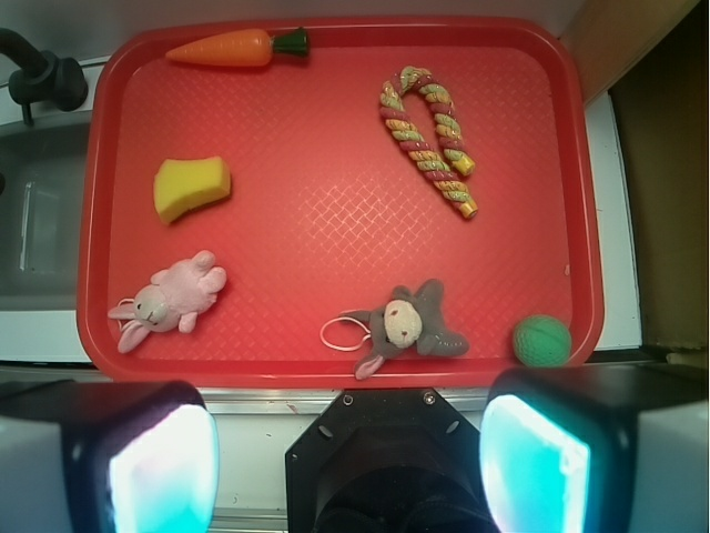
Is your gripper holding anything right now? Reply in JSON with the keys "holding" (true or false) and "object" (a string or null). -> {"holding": false, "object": null}
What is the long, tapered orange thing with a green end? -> It is a toy carrot.
Can you tell how far the red tray @ (333, 223) is from the camera, in mm? -> 319 mm.
Distance of the grey plush mouse @ (405, 323) relative to the spot at (42, 82), in mm? -> 393 mm.
Guess how far the pale green ball @ (543, 340) is from the lens. Give it in mm. -> 276 mm.
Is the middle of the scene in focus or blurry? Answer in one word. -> Focus
the depth at the grey plush mouse @ (405, 323), in mm? -> 273 mm.
